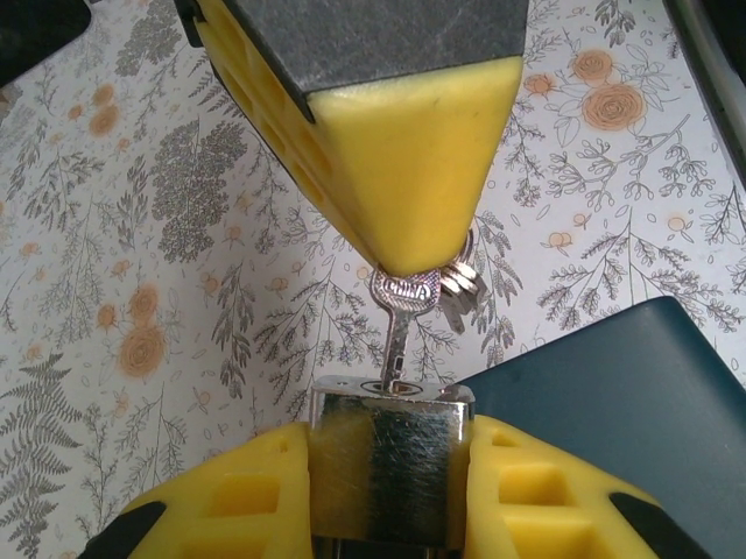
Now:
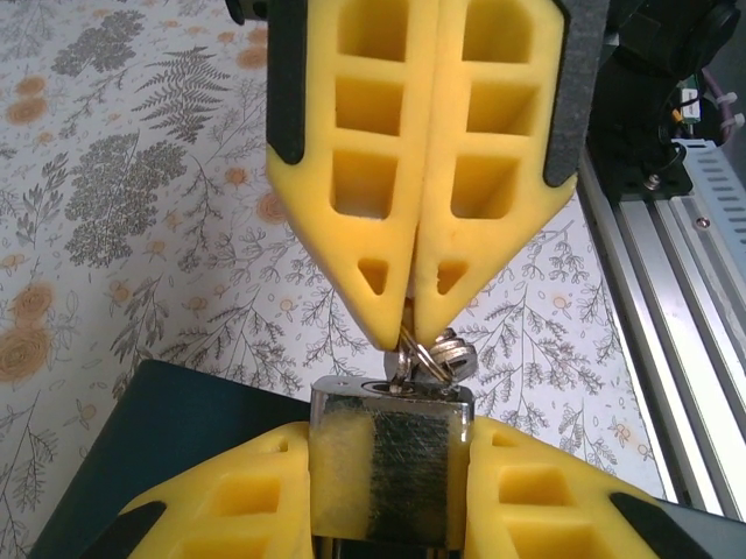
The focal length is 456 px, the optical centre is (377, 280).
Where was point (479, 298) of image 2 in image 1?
[572, 234]
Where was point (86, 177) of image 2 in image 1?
[163, 175]
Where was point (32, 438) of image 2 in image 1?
[166, 424]
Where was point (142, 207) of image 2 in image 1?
[215, 195]
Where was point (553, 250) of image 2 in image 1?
[663, 159]
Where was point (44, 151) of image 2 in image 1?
[125, 158]
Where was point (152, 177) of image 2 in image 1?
[218, 162]
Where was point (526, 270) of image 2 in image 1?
[629, 191]
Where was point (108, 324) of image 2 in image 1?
[206, 315]
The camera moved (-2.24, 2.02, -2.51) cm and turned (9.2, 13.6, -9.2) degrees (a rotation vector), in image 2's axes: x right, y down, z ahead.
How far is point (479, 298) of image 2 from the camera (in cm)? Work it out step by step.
In image 1: (572, 234)
Lens distortion: small
With the camera's turn undone = (572, 234) rotated by (-9.2, -13.6, 9.2) degrees = (453, 329)
Disparity in y = 329 - 298 = 31 px
Pixels from centre = 329 - 280 = 49 px
Depth = (focal length * move down - pixels from centre * move ahead) / disparity = (456 * 2.02 - 49 * (-2.51)) / 31 = (921.12 - (-122.99)) / 31 = 1044.11 / 31 = 33.7 cm
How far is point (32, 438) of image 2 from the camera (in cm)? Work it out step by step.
In image 1: (166, 424)
Lens distortion: small
With the camera's turn undone = (166, 424) rotated by (-9.2, -13.6, 9.2) degrees = (-40, 488)
Disparity in x = -40 - 32 = -72 px
Pixels from centre = -40 - 377 = -417 px
Depth = (focal length * move right - pixels from centre * move ahead) / disparity = (456 * (-2.24) - (-417) * (-2.51)) / (-72) = (-1021.44 - 1046.67) / (-72) = -2068.11 / (-72) = 28.7 cm
